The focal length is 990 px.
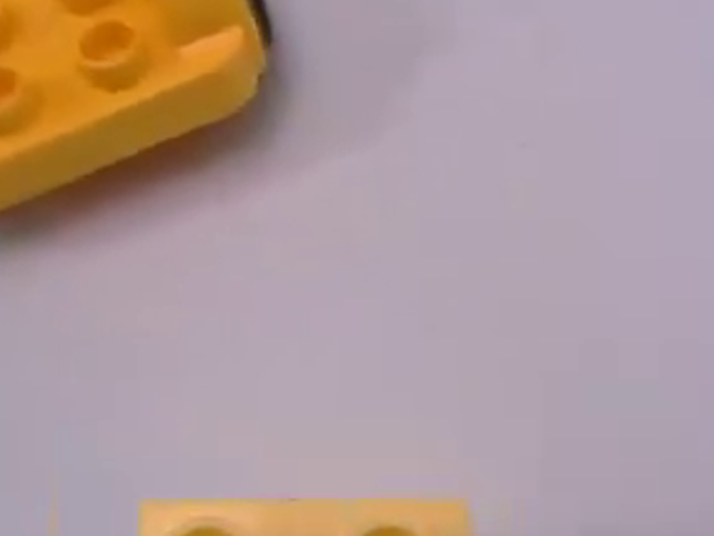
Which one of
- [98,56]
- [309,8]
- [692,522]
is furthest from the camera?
[309,8]

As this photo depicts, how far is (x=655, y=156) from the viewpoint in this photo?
0.455ft

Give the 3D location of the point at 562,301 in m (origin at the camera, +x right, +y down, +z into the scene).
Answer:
(0.026, 0.004, 0.129)

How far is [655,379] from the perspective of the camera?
12.2 centimetres

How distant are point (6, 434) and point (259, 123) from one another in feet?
0.194

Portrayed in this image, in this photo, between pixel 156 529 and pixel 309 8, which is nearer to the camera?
pixel 156 529

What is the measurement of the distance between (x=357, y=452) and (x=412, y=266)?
0.027 m

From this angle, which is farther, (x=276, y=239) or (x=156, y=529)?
(x=276, y=239)

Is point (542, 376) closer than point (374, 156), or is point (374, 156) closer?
point (542, 376)

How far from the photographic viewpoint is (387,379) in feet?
0.416

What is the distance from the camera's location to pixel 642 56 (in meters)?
0.148

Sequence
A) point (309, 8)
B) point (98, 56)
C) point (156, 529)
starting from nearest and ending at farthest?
point (156, 529) < point (98, 56) < point (309, 8)

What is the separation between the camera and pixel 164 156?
15.0 centimetres

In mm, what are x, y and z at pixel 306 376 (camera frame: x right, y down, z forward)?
(-7, 14, 128)

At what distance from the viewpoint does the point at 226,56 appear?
0.132 metres

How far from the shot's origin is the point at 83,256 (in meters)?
0.143

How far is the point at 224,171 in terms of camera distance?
148mm

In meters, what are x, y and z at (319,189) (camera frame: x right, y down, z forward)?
(-0.006, -0.011, 0.144)

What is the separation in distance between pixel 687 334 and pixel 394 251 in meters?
0.039

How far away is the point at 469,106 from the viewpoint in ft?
0.485

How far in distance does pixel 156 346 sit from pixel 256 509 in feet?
0.154

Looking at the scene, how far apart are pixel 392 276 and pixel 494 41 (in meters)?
0.044

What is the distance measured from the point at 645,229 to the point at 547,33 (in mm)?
38
